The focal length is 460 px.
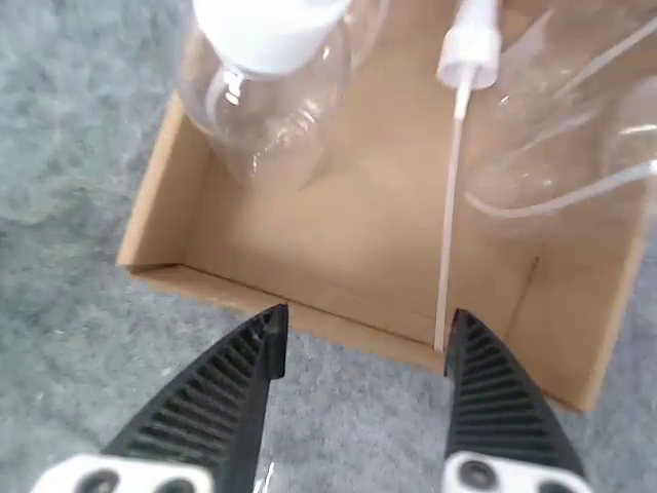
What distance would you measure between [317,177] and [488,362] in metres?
0.127

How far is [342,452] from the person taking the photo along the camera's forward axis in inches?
7.58

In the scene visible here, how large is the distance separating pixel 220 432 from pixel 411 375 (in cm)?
12.0

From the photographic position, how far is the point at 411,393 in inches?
7.71

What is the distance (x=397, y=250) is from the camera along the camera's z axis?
0.212 metres

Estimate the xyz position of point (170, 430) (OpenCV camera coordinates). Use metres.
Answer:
(-0.032, 0.035, 0.088)

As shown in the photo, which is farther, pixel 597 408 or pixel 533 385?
pixel 597 408

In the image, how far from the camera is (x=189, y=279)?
0.590 ft

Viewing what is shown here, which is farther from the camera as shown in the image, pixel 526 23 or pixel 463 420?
pixel 526 23

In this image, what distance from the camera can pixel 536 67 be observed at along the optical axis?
0.206 metres

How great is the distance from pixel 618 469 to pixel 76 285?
9.52 inches

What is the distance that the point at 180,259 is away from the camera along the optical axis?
19.8 centimetres

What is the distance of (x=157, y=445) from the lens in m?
0.085

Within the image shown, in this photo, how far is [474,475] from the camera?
7.3 centimetres

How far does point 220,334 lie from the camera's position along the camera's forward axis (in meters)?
0.190

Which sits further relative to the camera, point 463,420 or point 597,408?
point 597,408

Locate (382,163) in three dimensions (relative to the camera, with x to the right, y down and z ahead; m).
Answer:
(0.020, -0.038, 0.213)

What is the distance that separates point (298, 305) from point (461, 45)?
0.127m

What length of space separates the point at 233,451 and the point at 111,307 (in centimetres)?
12.5

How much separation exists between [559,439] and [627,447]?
15.7 cm

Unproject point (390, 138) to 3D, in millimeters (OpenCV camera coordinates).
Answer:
(24, -50, 213)
